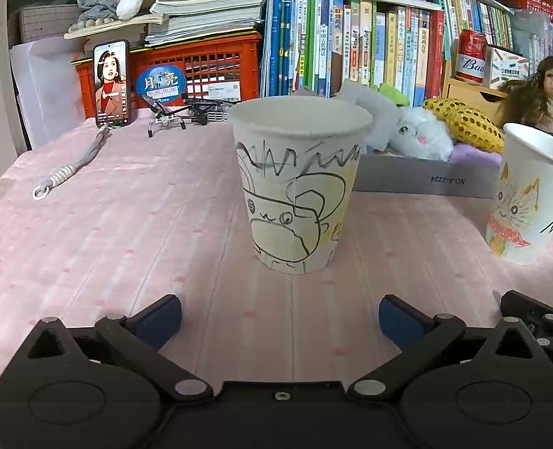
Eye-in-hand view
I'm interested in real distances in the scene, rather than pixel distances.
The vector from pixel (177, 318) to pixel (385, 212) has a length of 0.171 metres.
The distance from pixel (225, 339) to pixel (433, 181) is 0.217 metres.
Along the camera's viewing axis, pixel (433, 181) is 0.245 metres out.
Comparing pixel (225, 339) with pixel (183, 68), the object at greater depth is pixel (183, 68).
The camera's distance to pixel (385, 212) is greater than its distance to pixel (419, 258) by 0.046 metres.
